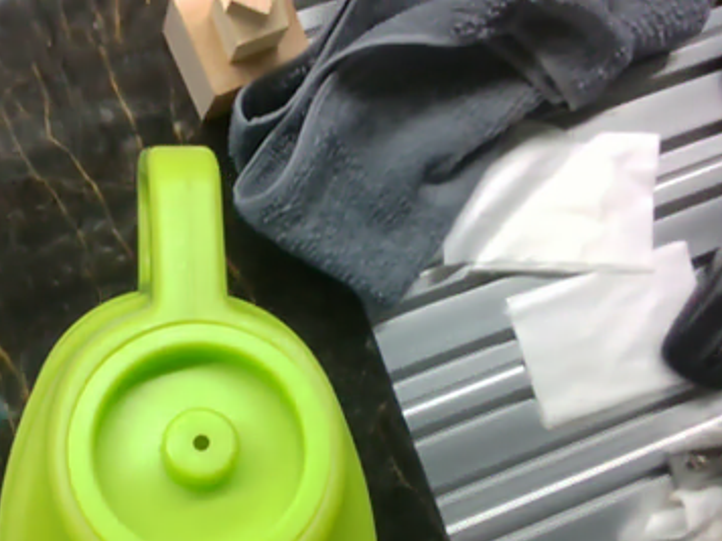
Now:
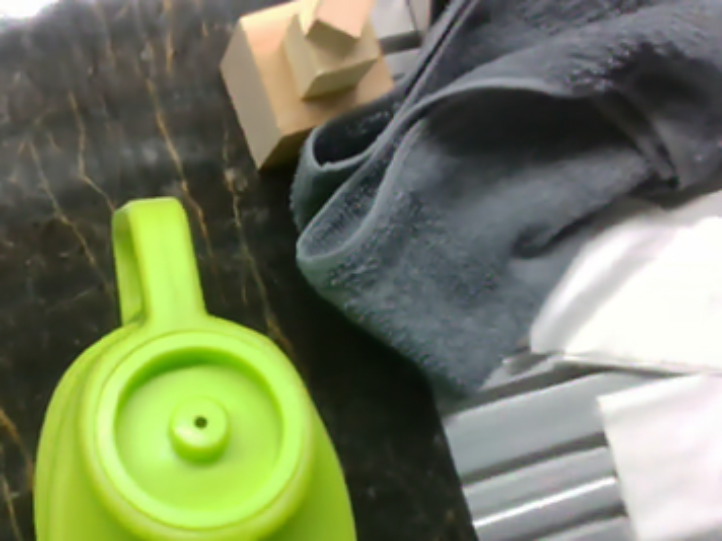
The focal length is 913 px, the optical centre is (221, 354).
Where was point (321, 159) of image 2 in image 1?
[249, 114]
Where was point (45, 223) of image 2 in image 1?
[21, 181]
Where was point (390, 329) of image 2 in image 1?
[317, 255]
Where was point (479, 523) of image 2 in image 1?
[408, 412]
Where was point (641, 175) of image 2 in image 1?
[532, 103]
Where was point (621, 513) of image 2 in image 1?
[531, 396]
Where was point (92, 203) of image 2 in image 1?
[59, 161]
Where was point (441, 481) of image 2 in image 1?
[373, 379]
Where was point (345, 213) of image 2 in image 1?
[274, 159]
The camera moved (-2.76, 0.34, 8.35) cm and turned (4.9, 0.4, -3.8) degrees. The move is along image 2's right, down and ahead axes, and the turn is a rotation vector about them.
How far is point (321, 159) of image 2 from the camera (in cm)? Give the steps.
Match in image 1: (249, 114)
Lens distortion: small
Corrected for the turn = (249, 114) rotated by (-4.9, -0.4, 3.8) degrees = (255, 198)
Parallax in x = 255 - 321 = -66 px
Pixels from centre = 255 - 221 = 34 px
Depth = (focal length × move right - pixels from centre × move ahead) / parallax = (913 × (-2.76) - 34 × 8.35) / (-66) = (-2519.88 - 283.9) / (-66) = -2803.78 / (-66) = 42.5 cm
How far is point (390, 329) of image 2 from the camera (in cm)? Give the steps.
Match in image 1: (317, 255)
Lens distortion: small
Corrected for the turn = (317, 255) rotated by (-4.9, -0.4, 3.8) degrees = (314, 340)
Parallax in x = 314 - 390 = -76 px
Pixels from centre = 314 - 221 = 93 px
Depth = (focal length × move right - pixels from centre × move ahead) / parallax = (913 × (-2.76) - 93 × 8.35) / (-76) = (-2519.88 - 776.55) / (-76) = -3296.43 / (-76) = 43.4 cm
